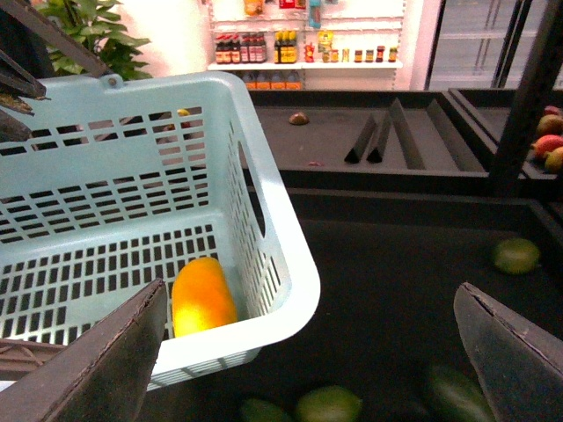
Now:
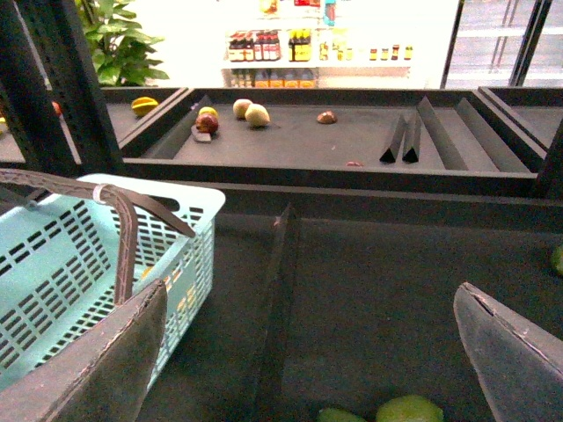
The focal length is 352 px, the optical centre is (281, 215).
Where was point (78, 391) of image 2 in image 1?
on the gripper
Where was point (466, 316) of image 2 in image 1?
on the gripper
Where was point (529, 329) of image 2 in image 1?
on the gripper
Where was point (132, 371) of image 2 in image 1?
on the gripper
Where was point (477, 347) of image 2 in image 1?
on the gripper
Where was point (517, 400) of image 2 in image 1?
on the gripper
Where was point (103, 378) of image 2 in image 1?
on the gripper
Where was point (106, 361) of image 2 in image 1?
on the gripper
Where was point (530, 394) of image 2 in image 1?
on the gripper
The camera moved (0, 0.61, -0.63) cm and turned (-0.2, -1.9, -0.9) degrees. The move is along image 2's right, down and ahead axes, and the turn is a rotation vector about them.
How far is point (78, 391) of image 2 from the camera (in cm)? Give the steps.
Same point in image 1: it moves with the camera, so can't triangulate
Depth by eye ≈ 6.3 cm
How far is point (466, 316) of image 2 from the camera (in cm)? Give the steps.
Same point in image 1: it moves with the camera, so can't triangulate
Depth by eye ≈ 9.3 cm
